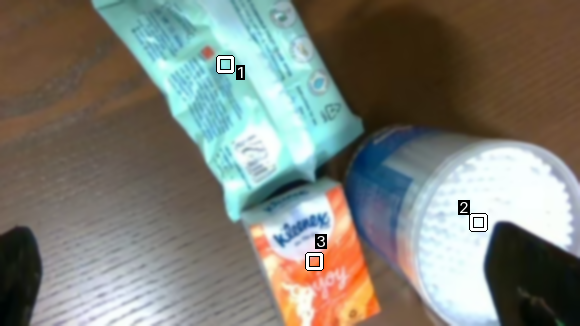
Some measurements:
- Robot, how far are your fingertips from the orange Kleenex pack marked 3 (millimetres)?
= 132
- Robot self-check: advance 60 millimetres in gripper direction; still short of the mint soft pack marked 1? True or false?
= True
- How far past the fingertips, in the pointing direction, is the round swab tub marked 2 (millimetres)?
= 71
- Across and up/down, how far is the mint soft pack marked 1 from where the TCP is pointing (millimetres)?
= left by 14, then up by 1
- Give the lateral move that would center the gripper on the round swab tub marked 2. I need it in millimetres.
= right by 90
